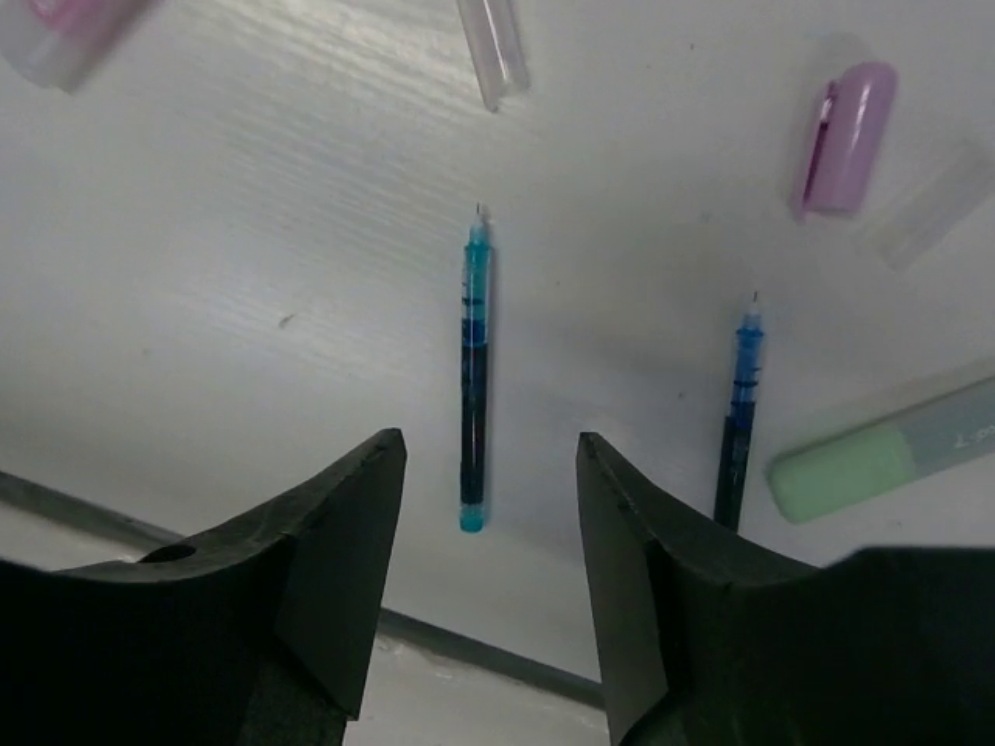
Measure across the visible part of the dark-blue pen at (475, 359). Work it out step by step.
Physical size: about 12.3 cm
Edge pixels: (472, 532), (478, 209)
Size in the image = sqrt((478 - 472)^2 + (532 - 209)^2) = 323 px
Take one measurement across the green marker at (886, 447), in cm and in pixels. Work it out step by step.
Physical size: about 2.4 cm
Edge pixels: (876, 419), (901, 486)
Size in the image = sqrt((901 - 876)^2 + (486 - 419)^2) = 72 px
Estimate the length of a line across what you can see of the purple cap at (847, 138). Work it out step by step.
Physical size: about 1.8 cm
Edge pixels: (815, 129), (879, 148)
Size in the image = sqrt((879 - 815)^2 + (148 - 129)^2) = 67 px
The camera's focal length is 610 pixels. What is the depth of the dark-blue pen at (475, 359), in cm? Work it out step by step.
Distance = focal length * physical size / size in the image = 610 * 12.3 / 323 = 23.2 cm
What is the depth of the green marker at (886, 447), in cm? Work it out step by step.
Distance = focal length * physical size / size in the image = 610 * 2.4 / 72 = 20.3 cm
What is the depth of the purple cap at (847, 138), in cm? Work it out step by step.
Distance = focal length * physical size / size in the image = 610 * 1.8 / 67 = 16.4 cm
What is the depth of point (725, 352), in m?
0.213
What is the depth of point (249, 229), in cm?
21.1
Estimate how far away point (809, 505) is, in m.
0.214
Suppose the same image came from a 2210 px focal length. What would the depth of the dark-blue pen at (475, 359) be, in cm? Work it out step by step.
Distance = focal length * physical size / size in the image = 2210 * 12.3 / 323 = 84.2 cm
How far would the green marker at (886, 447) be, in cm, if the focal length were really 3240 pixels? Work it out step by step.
Distance = focal length * physical size / size in the image = 3240 * 2.4 / 72 = 108.0 cm
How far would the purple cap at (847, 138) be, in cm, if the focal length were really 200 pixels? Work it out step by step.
Distance = focal length * physical size / size in the image = 200 * 1.8 / 67 = 5.4 cm
